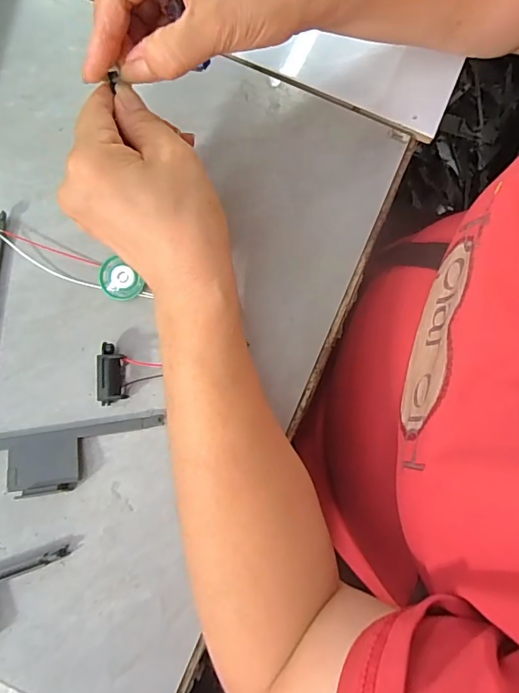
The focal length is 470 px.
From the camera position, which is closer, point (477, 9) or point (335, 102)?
point (477, 9)

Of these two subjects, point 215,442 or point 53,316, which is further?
point 53,316

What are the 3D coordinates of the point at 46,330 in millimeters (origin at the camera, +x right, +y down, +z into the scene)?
(-133, -11, 293)

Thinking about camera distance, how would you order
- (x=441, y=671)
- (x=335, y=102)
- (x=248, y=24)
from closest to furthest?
(x=441, y=671) < (x=248, y=24) < (x=335, y=102)

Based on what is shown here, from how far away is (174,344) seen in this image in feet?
0.752

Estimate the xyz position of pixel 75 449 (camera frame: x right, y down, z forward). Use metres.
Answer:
(-0.108, 0.059, 0.283)

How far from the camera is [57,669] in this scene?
277 mm

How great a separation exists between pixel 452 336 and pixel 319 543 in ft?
0.396

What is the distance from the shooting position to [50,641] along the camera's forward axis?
27.8 centimetres

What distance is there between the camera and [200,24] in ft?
0.685

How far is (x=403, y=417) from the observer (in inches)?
10.19

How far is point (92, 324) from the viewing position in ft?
0.969

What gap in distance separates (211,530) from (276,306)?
137 millimetres

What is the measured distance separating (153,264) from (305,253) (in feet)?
0.396

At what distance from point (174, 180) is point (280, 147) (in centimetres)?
13.2

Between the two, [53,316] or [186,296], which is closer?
[186,296]

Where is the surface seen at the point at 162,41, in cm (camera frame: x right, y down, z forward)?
(-4.7, -14.8, 21.4)

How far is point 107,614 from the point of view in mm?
280

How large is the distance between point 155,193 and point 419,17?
19.9cm

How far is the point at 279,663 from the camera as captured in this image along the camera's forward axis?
21.7 centimetres

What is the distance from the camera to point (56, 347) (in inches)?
11.50

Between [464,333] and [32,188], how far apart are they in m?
0.277

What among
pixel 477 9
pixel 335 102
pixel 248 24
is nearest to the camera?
pixel 248 24
